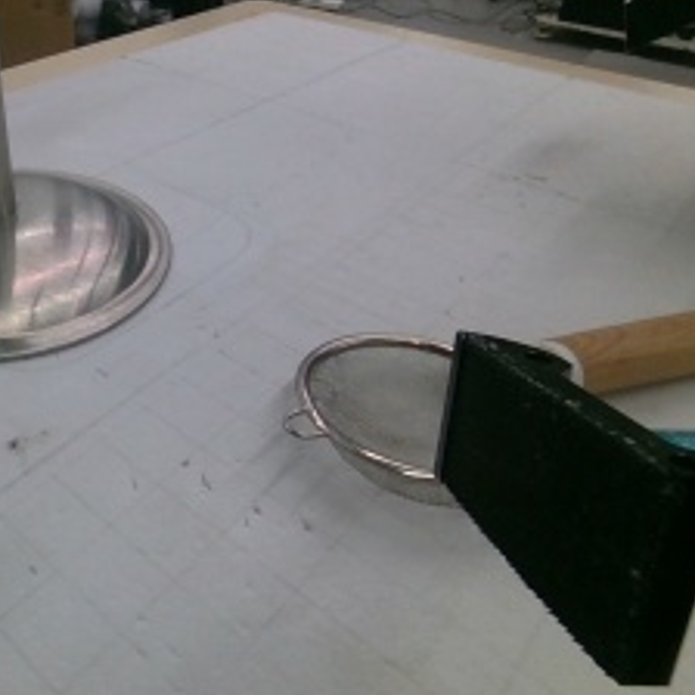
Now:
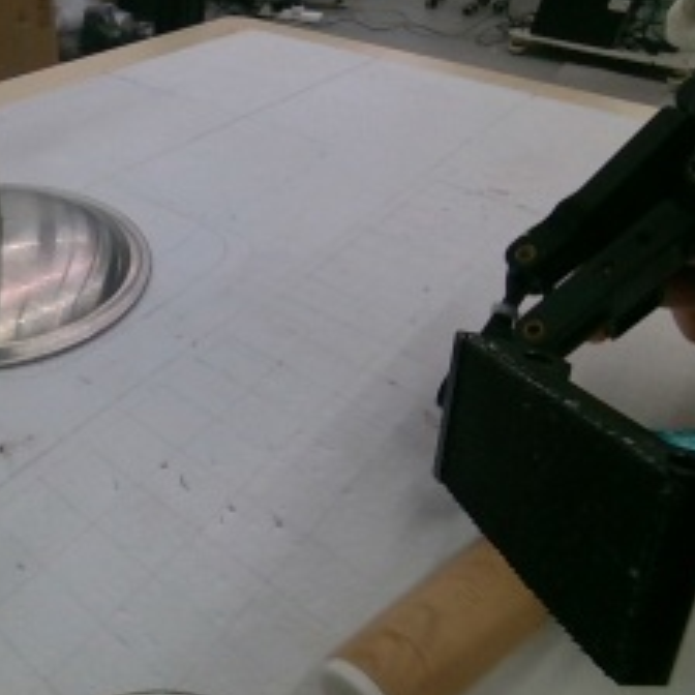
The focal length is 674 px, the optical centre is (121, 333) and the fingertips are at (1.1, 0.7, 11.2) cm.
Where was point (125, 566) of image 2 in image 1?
[144, 571]
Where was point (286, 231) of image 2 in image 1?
[313, 217]
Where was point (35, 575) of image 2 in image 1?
[48, 579]
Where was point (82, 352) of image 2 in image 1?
[99, 343]
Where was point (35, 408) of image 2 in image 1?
[50, 401]
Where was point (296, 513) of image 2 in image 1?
[326, 516]
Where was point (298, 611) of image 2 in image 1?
[329, 622]
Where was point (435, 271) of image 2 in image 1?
[470, 260]
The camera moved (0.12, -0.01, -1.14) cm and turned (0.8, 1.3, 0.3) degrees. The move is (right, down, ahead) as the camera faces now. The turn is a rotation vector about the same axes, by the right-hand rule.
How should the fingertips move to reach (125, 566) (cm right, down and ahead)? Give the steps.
In image 1: (144, 571)
Lens distortion: small
Corrected for the turn = (144, 571) rotated by (-0.8, -1.3, -0.3) degrees = (130, 581)
Shift in y = 581 - 566 = 15 px
Pixels from centre = 581 - 333 = 248 px
Depth = (focal length * move down - pixels from centre * move ahead) / shift = (674 * (-0.01) - 248 * (-1.14)) / 15 = (-6.74 - (-282.72)) / 15 = 275.98 / 15 = 18.4 cm
Right of the camera = (x - centre x) * depth / focal length = (125 - 121) * 18.4 / 674 = 0.1 cm
Down from the camera = (y - centre y) * depth / focal length = (566 - 333) * 18.4 / 674 = 6.4 cm
Offset = (right, down, depth) - fingertips = (0.1, 6.4, 18.4) - (1.1, 0.7, 11.2) = (-1.0, 5.7, 7.2) cm
Would closing now pinch that exact spot? no
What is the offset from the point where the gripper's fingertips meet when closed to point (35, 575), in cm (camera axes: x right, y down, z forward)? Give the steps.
In image 1: (48, 579)
Lens distortion: small
Corrected for the turn = (48, 579) rotated by (-0.8, -1.3, -0.3) degrees = (33, 591)
Shift in y = 591 - 575 = 16 px
Pixels from centre = 591 - 333 = 258 px
Depth = (focal length * move down - pixels from centre * move ahead) / shift = (674 * (-0.01) - 258 * (-1.14)) / 16 = (-6.74 - (-294.12)) / 16 = 287.38 / 16 = 18.0 cm
Right of the camera = (x - centre x) * depth / focal length = (35 - 121) * 18.0 / 674 = -2.3 cm
Down from the camera = (y - centre y) * depth / focal length = (575 - 333) * 18.0 / 674 = 6.5 cm
Offset = (right, down, depth) - fingertips = (-2.3, 6.5, 18.0) - (1.1, 0.7, 11.2) = (-3.4, 5.8, 6.8) cm
Would closing now pinch that exact spot? no
